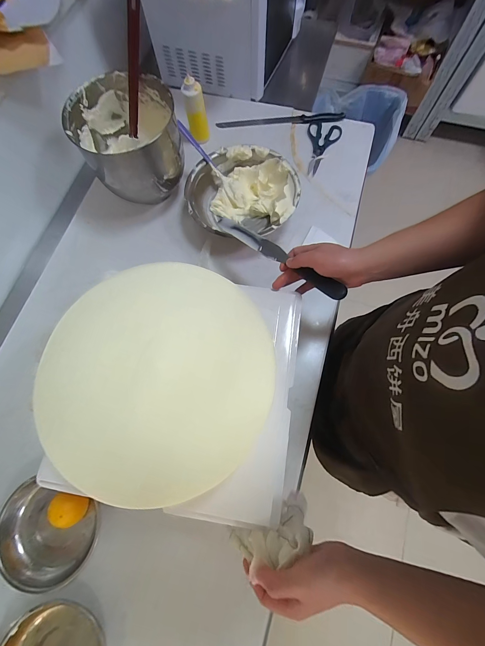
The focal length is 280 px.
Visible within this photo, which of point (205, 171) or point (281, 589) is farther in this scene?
point (205, 171)

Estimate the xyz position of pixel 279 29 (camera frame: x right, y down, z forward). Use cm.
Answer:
(10.4, -83.5, 79.2)

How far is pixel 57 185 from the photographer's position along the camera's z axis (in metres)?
0.778

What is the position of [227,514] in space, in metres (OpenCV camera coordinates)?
(-0.021, 0.268, 0.391)

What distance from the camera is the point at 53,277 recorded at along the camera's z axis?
66.0 centimetres

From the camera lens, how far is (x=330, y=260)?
429mm

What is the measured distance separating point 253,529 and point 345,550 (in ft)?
0.398

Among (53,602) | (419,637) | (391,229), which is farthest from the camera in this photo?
(391,229)

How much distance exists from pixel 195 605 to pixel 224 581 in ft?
0.207

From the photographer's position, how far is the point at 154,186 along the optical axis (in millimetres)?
618

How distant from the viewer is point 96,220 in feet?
2.378

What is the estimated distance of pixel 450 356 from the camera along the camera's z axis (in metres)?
0.251

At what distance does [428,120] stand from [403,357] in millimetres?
1984

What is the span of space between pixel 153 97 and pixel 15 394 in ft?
2.398

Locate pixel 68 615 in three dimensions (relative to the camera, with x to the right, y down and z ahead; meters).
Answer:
(-0.305, 0.512, 0.488)

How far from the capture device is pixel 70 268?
0.674 m

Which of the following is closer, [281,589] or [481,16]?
[281,589]

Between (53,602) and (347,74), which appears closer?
(53,602)

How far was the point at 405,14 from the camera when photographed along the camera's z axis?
1.222m

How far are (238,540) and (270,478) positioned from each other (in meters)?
0.097

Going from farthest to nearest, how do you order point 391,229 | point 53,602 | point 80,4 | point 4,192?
point 391,229, point 4,192, point 80,4, point 53,602

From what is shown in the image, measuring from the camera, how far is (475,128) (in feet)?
4.804

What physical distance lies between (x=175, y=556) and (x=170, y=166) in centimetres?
80.9
